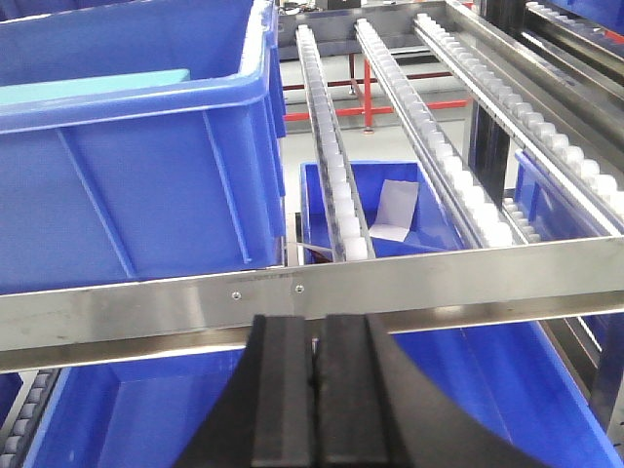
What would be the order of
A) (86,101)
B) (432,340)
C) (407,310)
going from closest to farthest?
(86,101), (407,310), (432,340)

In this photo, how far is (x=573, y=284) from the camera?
0.429m

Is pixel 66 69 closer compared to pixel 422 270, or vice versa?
pixel 422 270

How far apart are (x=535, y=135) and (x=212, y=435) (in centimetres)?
64.6

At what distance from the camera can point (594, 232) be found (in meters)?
0.469

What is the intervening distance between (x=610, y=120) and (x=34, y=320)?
65.8cm

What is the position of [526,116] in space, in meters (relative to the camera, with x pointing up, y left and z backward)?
(0.136, -0.288, -0.653)

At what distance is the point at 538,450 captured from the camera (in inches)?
29.25

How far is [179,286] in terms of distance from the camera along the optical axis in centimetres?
40.4

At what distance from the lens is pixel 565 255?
16.42 inches

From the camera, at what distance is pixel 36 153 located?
0.343 m

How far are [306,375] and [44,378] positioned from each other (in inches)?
38.63

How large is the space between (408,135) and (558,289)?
0.300m

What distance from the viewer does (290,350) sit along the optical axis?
0.098 m

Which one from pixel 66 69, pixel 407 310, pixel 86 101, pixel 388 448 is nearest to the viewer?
pixel 388 448

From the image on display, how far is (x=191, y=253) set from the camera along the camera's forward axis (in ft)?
1.361

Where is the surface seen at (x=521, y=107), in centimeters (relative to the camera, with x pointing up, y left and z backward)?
(15.3, -29.1, -67.4)

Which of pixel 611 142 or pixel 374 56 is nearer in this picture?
pixel 611 142

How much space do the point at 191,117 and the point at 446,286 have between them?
25.8 cm

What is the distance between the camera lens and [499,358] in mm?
886

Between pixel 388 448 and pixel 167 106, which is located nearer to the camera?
pixel 388 448

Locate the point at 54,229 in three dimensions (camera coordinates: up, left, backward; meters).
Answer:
(-0.009, 0.204, -0.387)

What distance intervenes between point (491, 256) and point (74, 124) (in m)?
0.339
